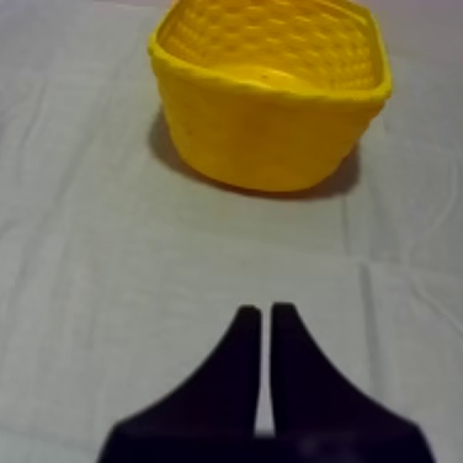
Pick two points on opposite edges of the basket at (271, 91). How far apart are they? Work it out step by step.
True span ≈ 16.0 cm
Edge pixels: (160, 96), (389, 96)
Span in the image = 389 - 160 = 229 px
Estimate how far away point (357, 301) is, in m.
0.330
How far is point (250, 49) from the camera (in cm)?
48.1
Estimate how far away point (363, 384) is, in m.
0.287
